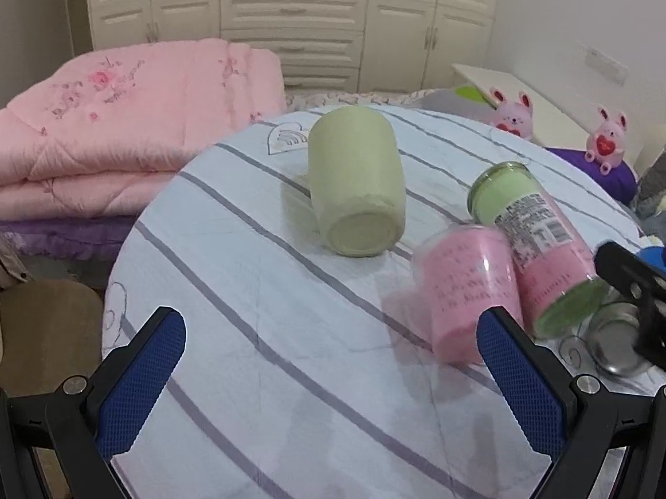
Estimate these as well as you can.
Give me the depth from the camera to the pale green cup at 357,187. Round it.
23 cm.

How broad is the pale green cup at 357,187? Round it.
7 cm.

